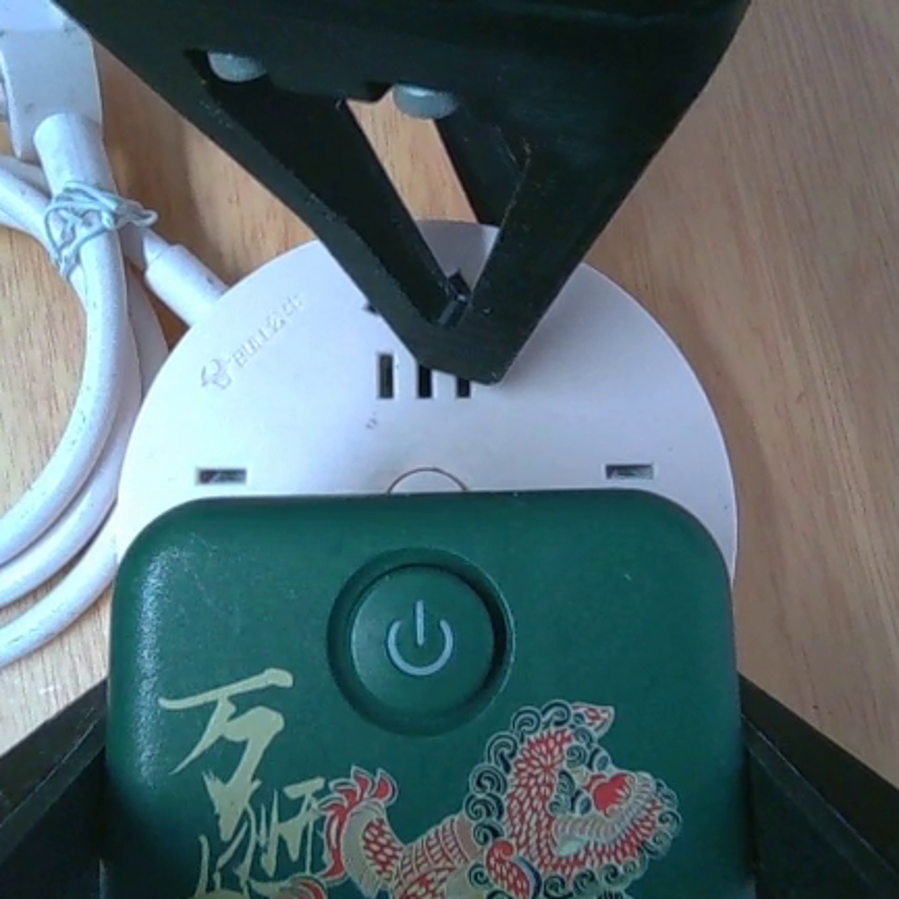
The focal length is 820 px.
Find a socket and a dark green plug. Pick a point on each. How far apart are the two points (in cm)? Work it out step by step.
Socket: pixel (281, 393), depth ≈ 13.6 cm
Dark green plug: pixel (422, 715), depth ≈ 6.8 cm
Gap across the image ≈ 3.7 cm
Depth gap = 13.6 − 6.8 = 6.8 cm
Total distance = √(gap across the image² + depth gap²) = √(3.7² + 6.8²) = 7.7 cm
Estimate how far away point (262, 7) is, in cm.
6.8
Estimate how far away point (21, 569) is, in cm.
15.0
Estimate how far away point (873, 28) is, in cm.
17.6
